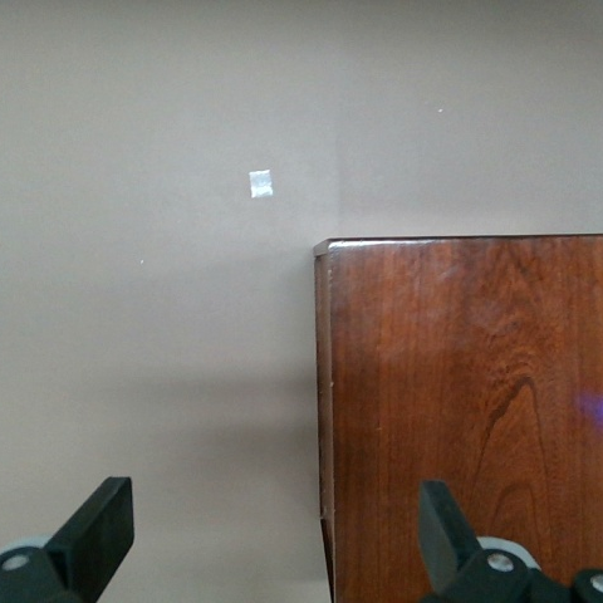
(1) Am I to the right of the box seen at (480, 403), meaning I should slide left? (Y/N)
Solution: N
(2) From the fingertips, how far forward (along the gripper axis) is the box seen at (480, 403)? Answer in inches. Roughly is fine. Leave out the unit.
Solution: 9
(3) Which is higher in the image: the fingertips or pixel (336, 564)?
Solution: the fingertips
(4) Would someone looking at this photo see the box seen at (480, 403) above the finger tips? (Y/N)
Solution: Y
